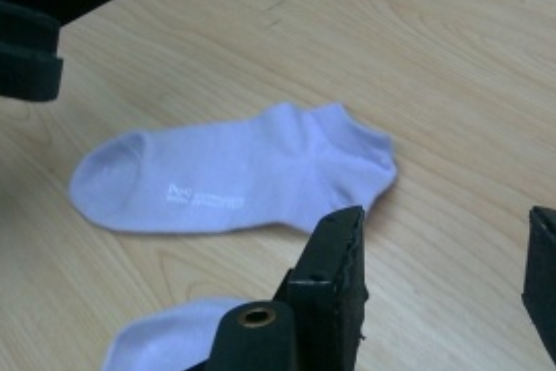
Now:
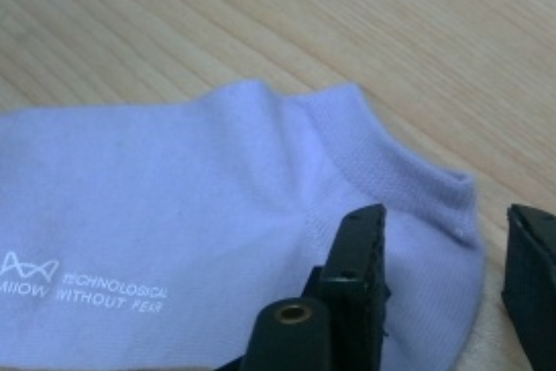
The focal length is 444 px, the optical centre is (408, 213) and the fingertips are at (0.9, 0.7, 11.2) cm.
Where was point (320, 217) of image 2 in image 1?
[318, 159]
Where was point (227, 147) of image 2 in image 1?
[272, 133]
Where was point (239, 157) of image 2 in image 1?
[277, 136]
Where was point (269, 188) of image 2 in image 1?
[292, 147]
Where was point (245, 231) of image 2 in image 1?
[281, 167]
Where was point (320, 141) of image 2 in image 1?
[320, 128]
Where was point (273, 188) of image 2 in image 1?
[295, 147]
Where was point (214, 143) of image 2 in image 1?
[266, 133]
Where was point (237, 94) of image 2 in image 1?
[278, 109]
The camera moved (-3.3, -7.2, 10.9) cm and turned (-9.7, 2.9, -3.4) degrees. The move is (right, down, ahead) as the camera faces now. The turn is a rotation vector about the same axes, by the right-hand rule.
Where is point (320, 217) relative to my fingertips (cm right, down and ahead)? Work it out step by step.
Match in image 1: (318, 159)
Lens distortion: small
Without the rotation = (318, 159) rotated by (9.7, -2.9, 3.4) degrees = (296, 73)
Shift in y = 73 - 217 = -144 px
Pixels from centre = 73 - 213 = -140 px
Depth = (focal length × move down - pixels from centre × move ahead) / shift = (444 × (-7.2) - (-140) × 10.9) / (-144) = (-3196.8 - (-1526)) / (-144) = -1670.8 / (-144) = 11.6 cm
Right of the camera = (x - centre x) × depth / focal length = (320 - 408) × 11.6 / 444 = -2.3 cm
Down from the camera = (y - centre y) × depth / focal length = (217 - 213) × 11.6 / 444 = 0.1 cm
Offset = (right, down, depth) - fingertips = (-2.3, 0.1, 11.6) - (0.9, 0.7, 11.2) = (-3.2, -0.6, 0.4) cm
Between the fingers? maybe
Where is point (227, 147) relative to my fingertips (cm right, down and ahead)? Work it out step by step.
Match in image 1: (272, 133)
Lens distortion: small
Without the rotation = (272, 133) rotated by (9.7, -2.9, 3.4) degrees = (247, 41)
Shift in y = 41 - 147 = -106 px
Pixels from centre = 41 - 213 = -172 px
Depth = (focal length × move down - pixels from centre × move ahead) / shift = (444 × (-7.2) - (-172) × 10.9) / (-106) = (-3196.8 - (-1874.8)) / (-106) = -1322 / (-106) = 12.5 cm
Right of the camera = (x - centre x) × depth / focal length = (227 - 408) × 12.5 / 444 = -5.1 cm
Down from the camera = (y - centre y) × depth / focal length = (147 - 213) × 12.5 / 444 = -1.9 cm
Offset = (right, down, depth) - fingertips = (-5.1, -1.9, 12.5) - (0.9, 0.7, 11.2) = (-6.0, -2.6, 1.3) cm
Between the fingers? no
